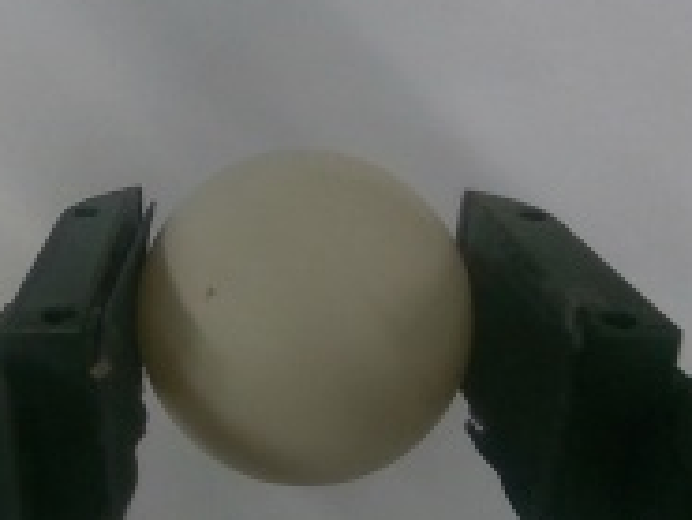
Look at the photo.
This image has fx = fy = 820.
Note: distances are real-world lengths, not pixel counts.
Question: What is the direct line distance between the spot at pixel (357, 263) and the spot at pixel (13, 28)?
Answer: Estimated: 13.7 cm.

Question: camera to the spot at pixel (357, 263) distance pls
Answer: The camera is 8.0 cm from the spot at pixel (357, 263).

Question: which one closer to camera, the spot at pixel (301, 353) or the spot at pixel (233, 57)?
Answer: The spot at pixel (301, 353), it seems.

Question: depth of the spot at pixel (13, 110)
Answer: I'd say 17.8 cm.

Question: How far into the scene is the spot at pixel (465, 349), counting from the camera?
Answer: The spot at pixel (465, 349) sits about 9.1 cm away.

